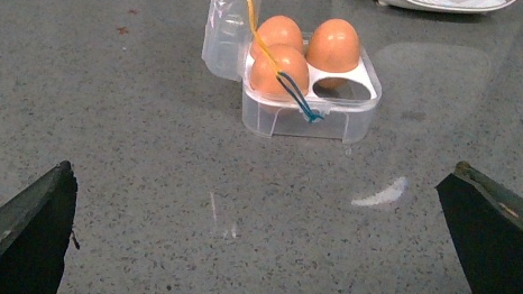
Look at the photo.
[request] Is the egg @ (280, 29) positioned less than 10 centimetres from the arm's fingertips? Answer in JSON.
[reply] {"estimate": false}
